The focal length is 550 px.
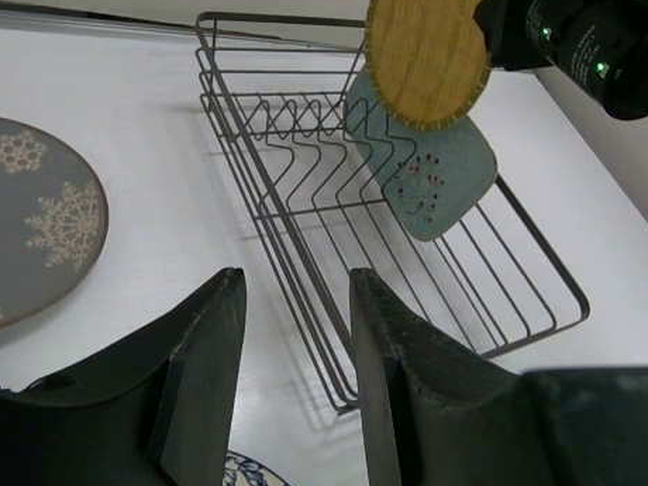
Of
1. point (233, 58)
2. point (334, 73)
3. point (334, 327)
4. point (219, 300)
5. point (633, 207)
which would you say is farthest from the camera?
point (633, 207)

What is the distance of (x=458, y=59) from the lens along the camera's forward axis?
492 mm

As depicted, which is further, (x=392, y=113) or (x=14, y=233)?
(x=392, y=113)

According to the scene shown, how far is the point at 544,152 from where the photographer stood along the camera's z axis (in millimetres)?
822

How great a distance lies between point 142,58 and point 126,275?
287 millimetres

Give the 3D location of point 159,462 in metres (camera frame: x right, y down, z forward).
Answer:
(-0.021, 0.028, 0.072)

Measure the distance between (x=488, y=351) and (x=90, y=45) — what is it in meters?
0.535

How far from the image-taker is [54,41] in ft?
1.905

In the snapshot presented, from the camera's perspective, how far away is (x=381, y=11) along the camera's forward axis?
0.555 metres

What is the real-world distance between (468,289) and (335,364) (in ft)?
0.637

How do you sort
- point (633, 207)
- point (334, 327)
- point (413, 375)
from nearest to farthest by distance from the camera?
point (413, 375) < point (334, 327) < point (633, 207)

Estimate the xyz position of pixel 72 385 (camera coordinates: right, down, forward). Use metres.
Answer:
(-0.032, 0.018, 0.071)

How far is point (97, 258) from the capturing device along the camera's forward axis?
18.11 inches

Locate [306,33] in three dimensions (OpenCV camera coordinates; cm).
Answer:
(-2.5, -29.7, 76.5)

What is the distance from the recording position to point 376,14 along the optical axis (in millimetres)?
561

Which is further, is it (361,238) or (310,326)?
(361,238)

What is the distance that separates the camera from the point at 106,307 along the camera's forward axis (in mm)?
440

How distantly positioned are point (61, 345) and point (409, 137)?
373mm

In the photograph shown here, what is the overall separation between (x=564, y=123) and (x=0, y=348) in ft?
2.783

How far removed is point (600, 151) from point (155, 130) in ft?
2.404

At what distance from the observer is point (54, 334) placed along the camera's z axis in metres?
0.413

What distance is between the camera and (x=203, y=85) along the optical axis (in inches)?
24.20

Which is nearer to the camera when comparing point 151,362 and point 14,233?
point 151,362
